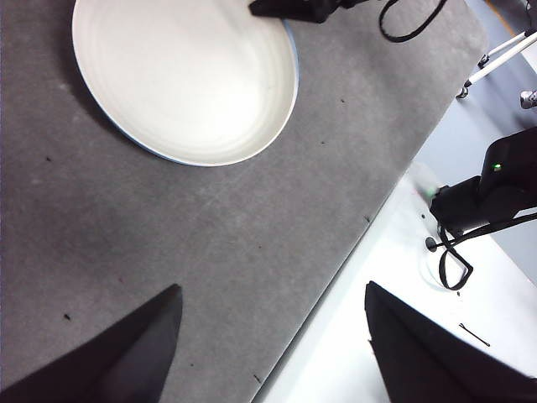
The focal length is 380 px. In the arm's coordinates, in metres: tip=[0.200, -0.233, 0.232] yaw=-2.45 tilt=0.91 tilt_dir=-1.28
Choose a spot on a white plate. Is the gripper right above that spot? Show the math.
White plate: pixel (195, 77)
Spot straight below the gripper: (155, 350)
Gap right in the picture ≈ 0.001 m
Gap up in the picture ≈ 0.257 m
Picture right, in the arm's axes = (cos(yaw), sin(yaw)) = (cos(-2.45), sin(-2.45)) = (-0.770, -0.638)
Picture up, in the arm's axes = (-sin(yaw), cos(yaw)) = (0.638, -0.770)
Move = gap right * picture right + gap up * picture up = 0.001 * (-0.770, -0.638) + 0.257 * (0.638, -0.770) = (0.163, -0.199) m
New position = tip + move = (0.200, -0.233) + (0.163, -0.199) = (0.363, -0.432) m
Distance to move = sqrt(0.163^2 + (-0.199)^2) = 0.257 m
Lined up (within 0.02 m)? 0.257 >= 0.02, so no
